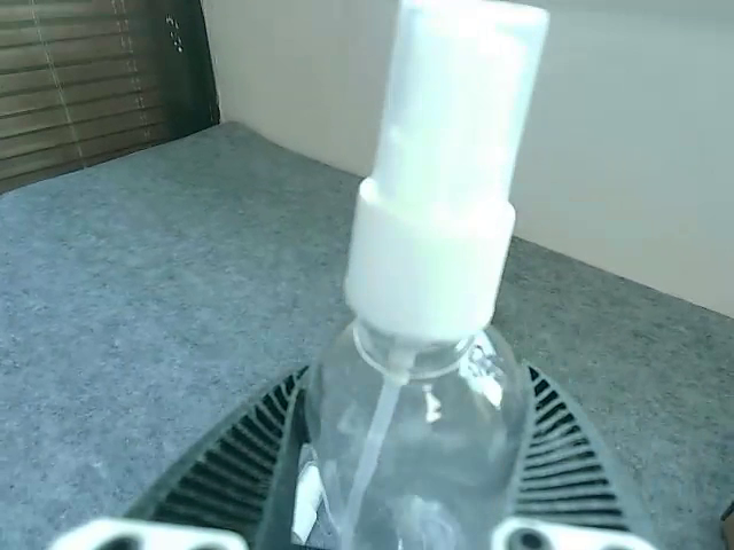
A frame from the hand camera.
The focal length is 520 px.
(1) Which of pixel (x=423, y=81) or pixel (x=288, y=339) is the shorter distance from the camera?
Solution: pixel (x=423, y=81)
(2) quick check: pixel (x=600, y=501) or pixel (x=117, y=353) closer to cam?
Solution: pixel (x=600, y=501)
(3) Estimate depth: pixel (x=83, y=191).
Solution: ~57 cm
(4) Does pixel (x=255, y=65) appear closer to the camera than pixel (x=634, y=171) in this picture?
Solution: no
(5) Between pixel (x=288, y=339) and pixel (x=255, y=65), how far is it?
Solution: ~41 cm
